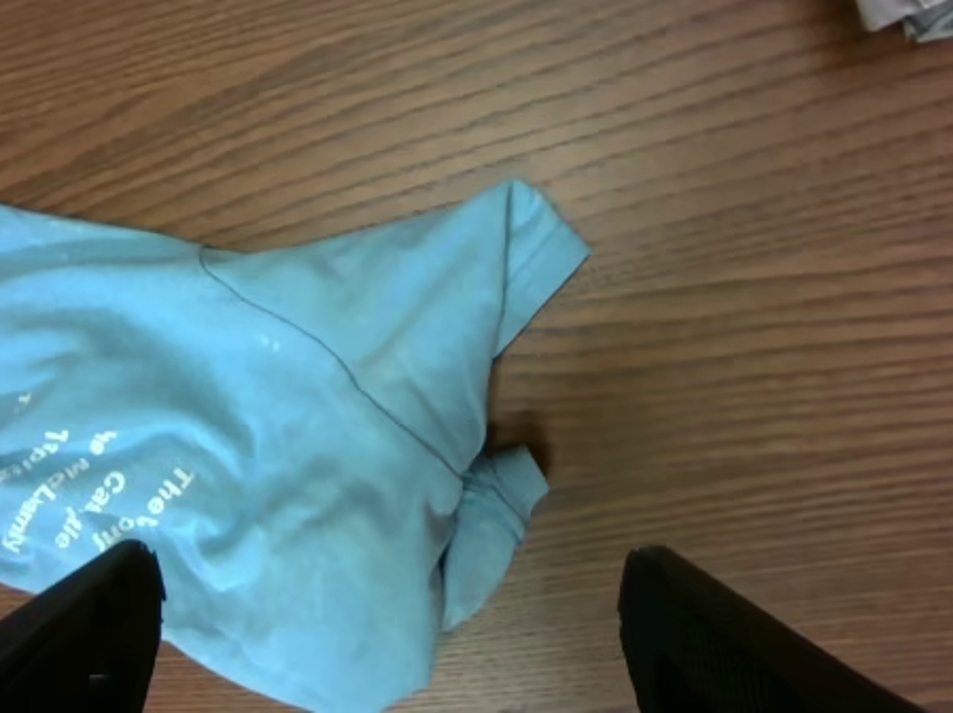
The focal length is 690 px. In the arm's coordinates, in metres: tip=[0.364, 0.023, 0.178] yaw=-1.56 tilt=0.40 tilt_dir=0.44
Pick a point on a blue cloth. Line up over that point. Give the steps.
Blue cloth: pixel (28, 387)
Where the gripper would land: (467, 391)
Gap right in the image ≈ -0.179 m
Gap up in the image ≈ -0.003 m
Image right, in the arm's axes = (cos(yaw), sin(yaw)) = (cos(-1.56), sin(-1.56)) = (0.011, -1.000)
Image up, in the arm's axes = (-sin(yaw), cos(yaw)) = (1.000, 0.011)
Move = gap right × image right + gap up × image up = -0.179 × (0.011, -1.000) + (-0.003) × (1.000, 0.011) = (-0.005, 0.179) m
Target = tip + move = (0.364, 0.023) + (-0.005, 0.179) = (0.359, 0.202) m
Length of the move = √((-0.005)² + 0.179²) = 0.179 m
Lined up to begin with (within 0.02 m)? 0.179 ≥ 0.02, so no
